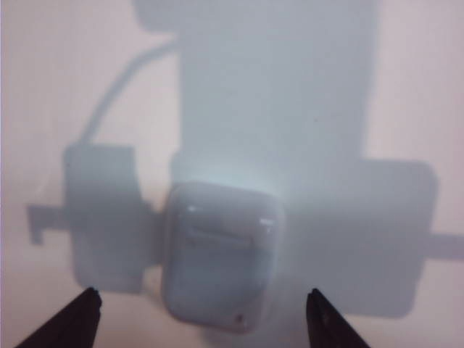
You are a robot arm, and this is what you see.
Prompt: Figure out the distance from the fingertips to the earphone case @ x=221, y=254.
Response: 2.9 cm

